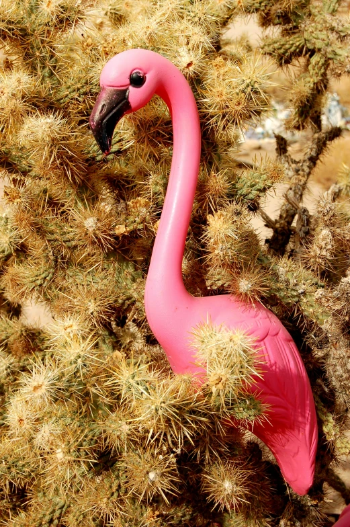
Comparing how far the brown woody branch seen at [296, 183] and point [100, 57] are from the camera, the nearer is point [100, 57].
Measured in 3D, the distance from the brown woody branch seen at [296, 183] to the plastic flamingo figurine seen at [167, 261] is 16 in.
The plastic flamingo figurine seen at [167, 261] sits 38 in from the camera.
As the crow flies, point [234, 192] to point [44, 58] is 11 in.
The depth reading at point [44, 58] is 41 in.
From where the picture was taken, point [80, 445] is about 37 in away.
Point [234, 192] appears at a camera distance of 41 in.
